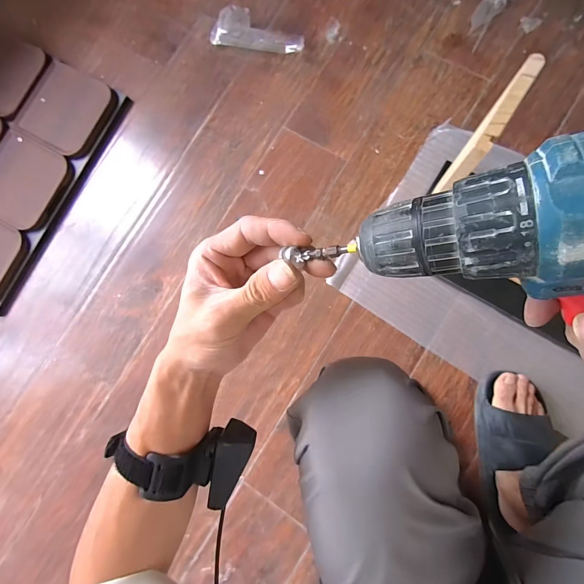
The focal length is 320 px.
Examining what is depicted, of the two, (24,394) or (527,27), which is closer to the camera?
(527,27)

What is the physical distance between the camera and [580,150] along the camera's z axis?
104mm

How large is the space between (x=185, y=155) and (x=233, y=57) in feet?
0.813

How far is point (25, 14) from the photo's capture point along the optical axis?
757mm

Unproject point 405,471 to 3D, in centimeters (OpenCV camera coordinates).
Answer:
(7.9, 12.3, 22.2)

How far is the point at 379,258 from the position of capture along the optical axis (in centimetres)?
15.2

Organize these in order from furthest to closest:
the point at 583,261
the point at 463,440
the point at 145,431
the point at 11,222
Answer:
the point at 11,222 → the point at 463,440 → the point at 145,431 → the point at 583,261

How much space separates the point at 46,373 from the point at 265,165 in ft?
2.148

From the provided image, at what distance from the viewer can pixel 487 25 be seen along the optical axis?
2.039ft

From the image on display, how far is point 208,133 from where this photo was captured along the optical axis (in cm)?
69.5

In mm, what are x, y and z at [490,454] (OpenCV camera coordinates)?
(328, 267, 529)

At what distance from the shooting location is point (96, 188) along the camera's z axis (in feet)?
2.360

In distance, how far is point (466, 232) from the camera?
126mm

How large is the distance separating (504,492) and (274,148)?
0.749m

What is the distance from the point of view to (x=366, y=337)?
62.1 cm

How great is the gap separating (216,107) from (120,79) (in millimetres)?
239

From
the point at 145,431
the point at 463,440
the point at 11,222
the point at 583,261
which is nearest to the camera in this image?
the point at 583,261

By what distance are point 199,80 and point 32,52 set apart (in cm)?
40.0

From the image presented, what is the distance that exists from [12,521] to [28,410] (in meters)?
0.214

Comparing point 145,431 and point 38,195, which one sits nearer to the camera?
point 145,431

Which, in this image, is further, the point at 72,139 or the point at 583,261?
the point at 72,139

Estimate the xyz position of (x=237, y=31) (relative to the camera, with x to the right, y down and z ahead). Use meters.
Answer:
(-0.119, -0.571, 0.677)

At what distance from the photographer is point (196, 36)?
0.711 metres
